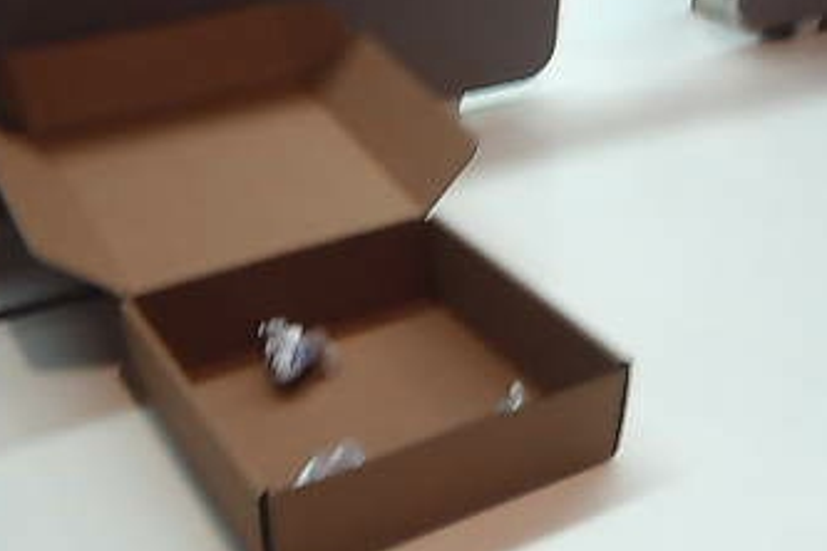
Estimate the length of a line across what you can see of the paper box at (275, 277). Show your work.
Physical size ≈ 25.6 cm
Edges: (132, 376), (472, 143)
Size in the image = √((472 − 132)² + (376 − 143)²) = 412 px
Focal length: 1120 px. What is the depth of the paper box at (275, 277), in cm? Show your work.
Depth = focal length × physical size ÷ size in the image = 1120 × 25.6 ÷ 412 = 69.6 cm
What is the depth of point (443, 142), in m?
0.721
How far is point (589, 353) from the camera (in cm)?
59.0
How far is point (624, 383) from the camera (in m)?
0.565
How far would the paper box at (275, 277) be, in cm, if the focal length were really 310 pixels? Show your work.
Depth = focal length × physical size ÷ size in the image = 310 × 25.6 ÷ 412 = 19.3 cm
